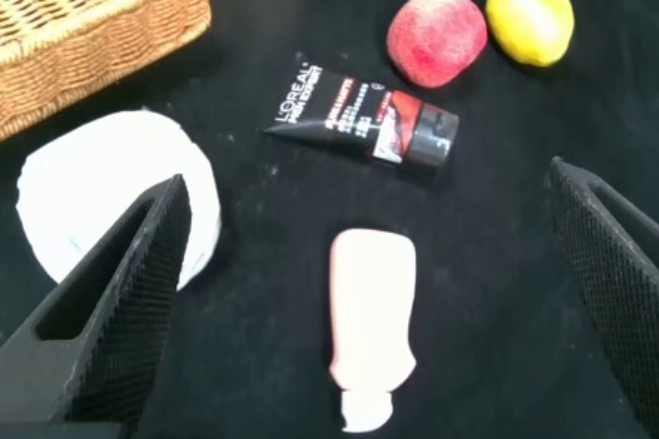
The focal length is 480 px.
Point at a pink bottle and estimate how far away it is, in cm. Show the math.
Pixel: (371, 304)
Opposite edges: (372, 230), (372, 430)
Apparent size = 430 - 230 = 200 px
Actual size ≈ 11.4 cm
Depth = focal length × actual size / apparent size = 480 × 11.4 / 200 = 27.4 cm
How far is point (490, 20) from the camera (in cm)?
42.5
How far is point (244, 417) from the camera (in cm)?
26.4
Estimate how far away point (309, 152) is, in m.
0.338
